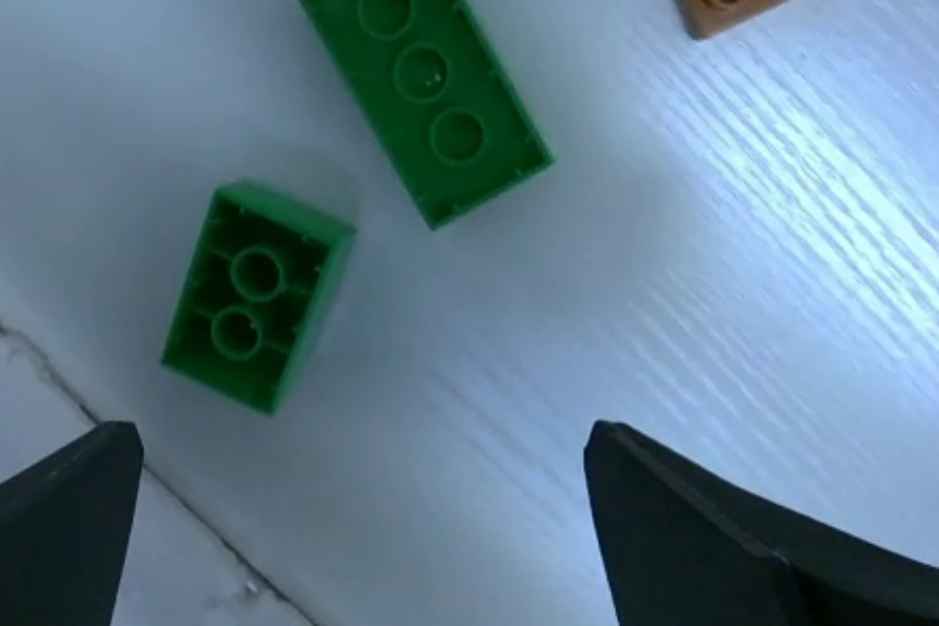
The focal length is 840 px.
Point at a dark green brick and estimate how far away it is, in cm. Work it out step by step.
Pixel: (392, 15)
Edges: (359, 101), (481, 33)
Span in the image = sqrt((481 - 359)**2 + (101 - 33)**2) = 140 px
Physical span ~ 3.1 cm
Depth = focal length * physical span / span in the image = 840 * 3.1 / 140 = 18.6 cm
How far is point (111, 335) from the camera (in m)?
0.231
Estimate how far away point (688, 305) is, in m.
0.193
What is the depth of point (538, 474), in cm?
21.3
